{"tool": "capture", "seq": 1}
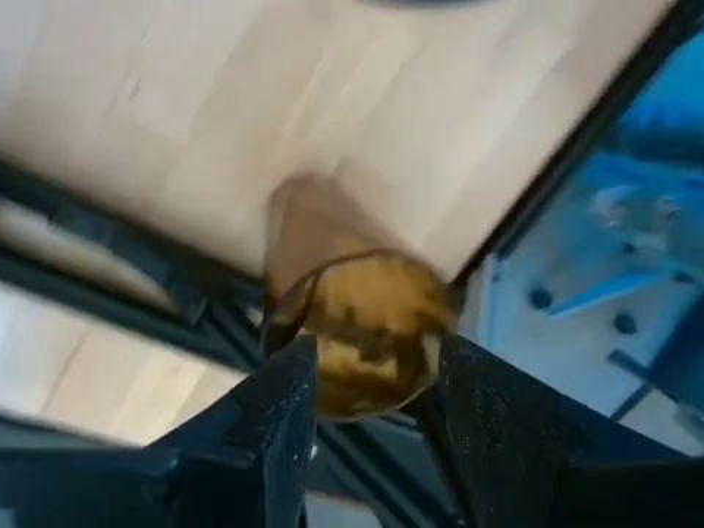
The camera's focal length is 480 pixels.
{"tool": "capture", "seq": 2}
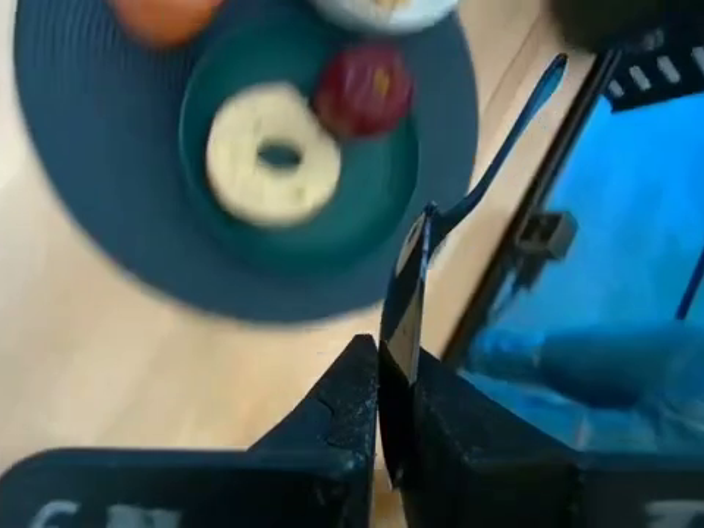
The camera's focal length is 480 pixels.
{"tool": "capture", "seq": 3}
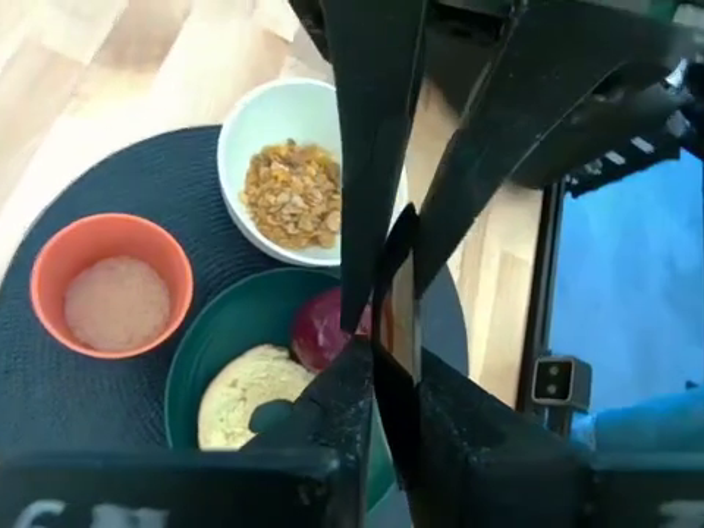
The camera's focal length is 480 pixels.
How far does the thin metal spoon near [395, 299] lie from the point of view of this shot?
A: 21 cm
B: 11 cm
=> B
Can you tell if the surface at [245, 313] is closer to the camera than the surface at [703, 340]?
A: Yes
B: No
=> A
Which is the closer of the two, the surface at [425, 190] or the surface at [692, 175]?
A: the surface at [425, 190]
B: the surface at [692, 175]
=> A
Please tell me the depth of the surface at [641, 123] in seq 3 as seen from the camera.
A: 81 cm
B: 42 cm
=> B
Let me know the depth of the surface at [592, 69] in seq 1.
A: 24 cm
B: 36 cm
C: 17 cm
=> B
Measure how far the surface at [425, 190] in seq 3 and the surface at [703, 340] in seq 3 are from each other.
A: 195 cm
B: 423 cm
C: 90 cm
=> A
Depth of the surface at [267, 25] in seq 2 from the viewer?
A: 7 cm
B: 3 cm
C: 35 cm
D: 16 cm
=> C
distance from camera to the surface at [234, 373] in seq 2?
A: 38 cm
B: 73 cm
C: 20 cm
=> A
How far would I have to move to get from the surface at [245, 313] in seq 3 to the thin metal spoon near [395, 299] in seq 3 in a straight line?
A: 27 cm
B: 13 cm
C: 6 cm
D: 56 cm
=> A
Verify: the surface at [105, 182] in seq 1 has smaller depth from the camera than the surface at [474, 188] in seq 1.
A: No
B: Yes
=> B
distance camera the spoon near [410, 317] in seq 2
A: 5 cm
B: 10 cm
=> B
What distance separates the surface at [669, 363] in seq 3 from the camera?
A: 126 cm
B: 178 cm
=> B
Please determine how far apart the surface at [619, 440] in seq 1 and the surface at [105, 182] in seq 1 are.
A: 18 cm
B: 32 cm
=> B
